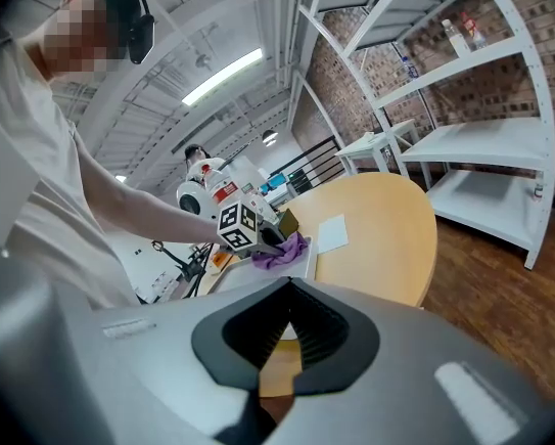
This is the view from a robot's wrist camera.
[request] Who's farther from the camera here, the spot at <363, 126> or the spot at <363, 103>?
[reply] The spot at <363, 126>.
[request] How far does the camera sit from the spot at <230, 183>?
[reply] 0.55m.
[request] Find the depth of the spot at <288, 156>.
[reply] 4.44m.
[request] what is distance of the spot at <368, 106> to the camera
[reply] 1.48m.
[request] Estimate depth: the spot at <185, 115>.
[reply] 2.39m.
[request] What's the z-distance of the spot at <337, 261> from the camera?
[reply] 0.32m.
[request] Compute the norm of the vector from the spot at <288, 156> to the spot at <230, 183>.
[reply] 4.35m.
